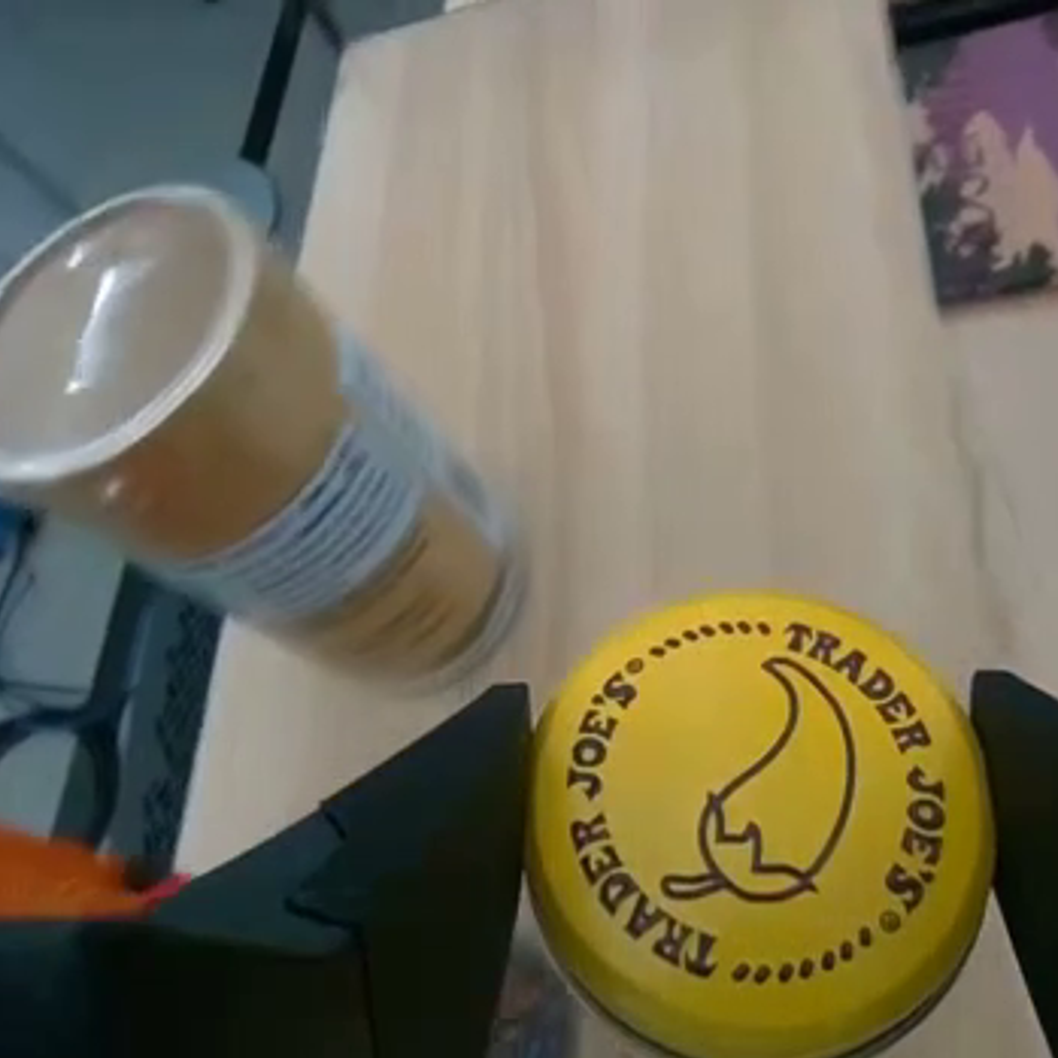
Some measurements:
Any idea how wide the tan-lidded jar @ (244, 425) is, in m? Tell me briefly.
The tan-lidded jar @ (244, 425) measures 0.053m across.
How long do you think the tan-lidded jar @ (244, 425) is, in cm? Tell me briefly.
At full length, the tan-lidded jar @ (244, 425) measures close to 11.9cm.
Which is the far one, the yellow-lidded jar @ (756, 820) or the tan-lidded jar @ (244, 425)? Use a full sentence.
Depth comparison of the yellow-lidded jar @ (756, 820) and the tan-lidded jar @ (244, 425): the farther is the tan-lidded jar.
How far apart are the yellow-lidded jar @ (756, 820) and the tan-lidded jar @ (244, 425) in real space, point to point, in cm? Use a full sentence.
The segment joining the yellow-lidded jar @ (756, 820) and the tan-lidded jar @ (244, 425) has a length of 10.6cm.
